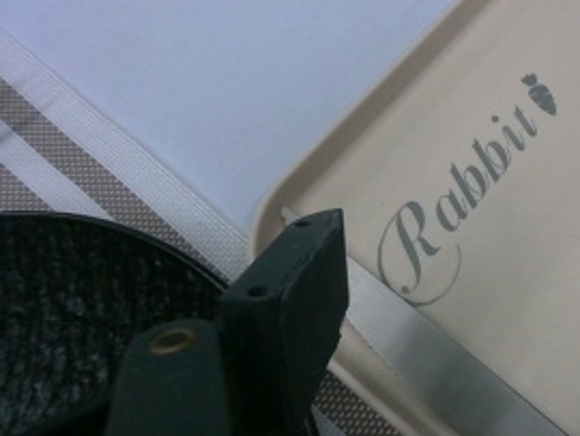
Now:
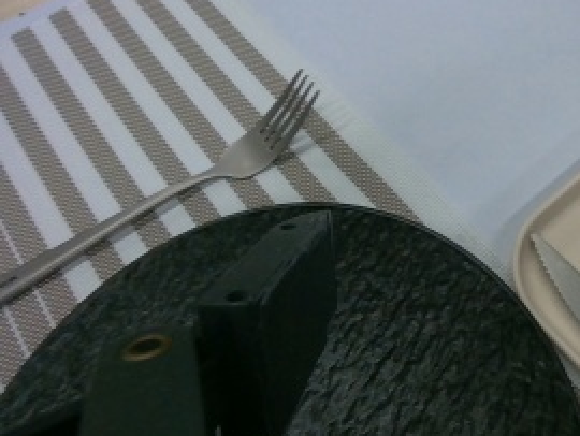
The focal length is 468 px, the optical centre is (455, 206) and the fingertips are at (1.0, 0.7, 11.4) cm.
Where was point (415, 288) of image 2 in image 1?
[119, 305]
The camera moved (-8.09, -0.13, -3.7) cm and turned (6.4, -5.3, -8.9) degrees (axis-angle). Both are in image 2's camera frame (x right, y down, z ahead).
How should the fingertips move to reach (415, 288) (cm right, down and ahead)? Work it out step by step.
Match in image 1: (119, 305)
Lens distortion: small
Corrected for the turn = (119, 305) rotated by (-6.4, 5.3, 8.9) degrees = (159, 304)
Disparity in x = 159 - 415 = -256 px
Pixels from centre = 159 - 455 = -296 px
Depth = (focal length * move right - pixels from centre * move ahead) / disparity = (468 * (-8.09) - (-296) * (-3.7)) / (-256) = (-3786.12 - 1095.2) / (-256) = -4881.32 / (-256) = 19.1 cm
Right of the camera = (x - centre x) * depth / focal length = (415 - 455) * 19.1 / 468 = -1.6 cm
Down from the camera = (y - centre y) * depth / focal length = (288 - 206) * 19.1 / 468 = 3.3 cm
Offset = (right, down, depth) - fingertips = (-1.6, 3.3, 19.1) - (1.0, 0.7, 11.4) = (-2.6, 2.6, 7.7) cm
Between the fingers? no
